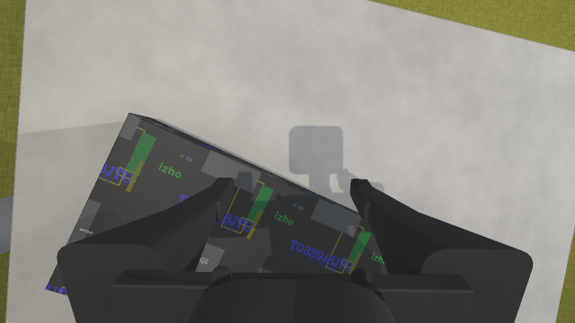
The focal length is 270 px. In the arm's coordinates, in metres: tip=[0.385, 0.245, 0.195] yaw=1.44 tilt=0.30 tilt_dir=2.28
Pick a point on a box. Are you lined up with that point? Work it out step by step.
Box: at (252, 220)
Spot straight below the gripper: (268, 166)
Gap right in the image ≈ -0.019 m
Gap up in the image ≈ -0.037 m
Image right, in the arm's axes = (cos(yaw), sin(yaw)) = (cos(1.44), sin(1.44)) = (0.130, 0.991)
Image up, in the arm's axes = (-sin(yaw), cos(yaw)) = (-0.991, 0.130)
Move = gap right × image right + gap up × image up = -0.019 × (0.130, 0.991) + (-0.037) × (-0.991, 0.130) = (0.034, -0.024) m
Target = tip + move = (0.385, 0.245) + (0.034, -0.024) = (0.419, 0.221) m
Length of the move = √(0.034² + (-0.024)²) = 0.042 m
Lined up (within 0.02 m)? 0.042 ≥ 0.02, so no
